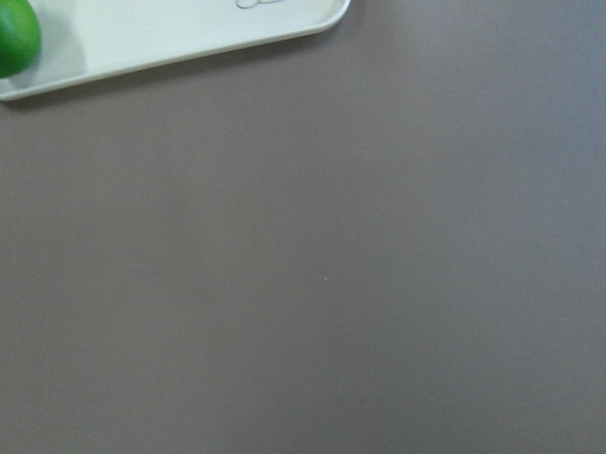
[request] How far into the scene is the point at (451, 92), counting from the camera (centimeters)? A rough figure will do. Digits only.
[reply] 35
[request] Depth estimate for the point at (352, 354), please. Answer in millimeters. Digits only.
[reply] 333
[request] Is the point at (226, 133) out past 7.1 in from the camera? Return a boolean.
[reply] true
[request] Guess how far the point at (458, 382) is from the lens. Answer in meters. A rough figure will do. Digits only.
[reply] 0.33
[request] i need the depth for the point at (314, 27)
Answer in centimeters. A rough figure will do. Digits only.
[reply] 36
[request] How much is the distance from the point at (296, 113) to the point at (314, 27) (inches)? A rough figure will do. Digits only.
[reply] 3
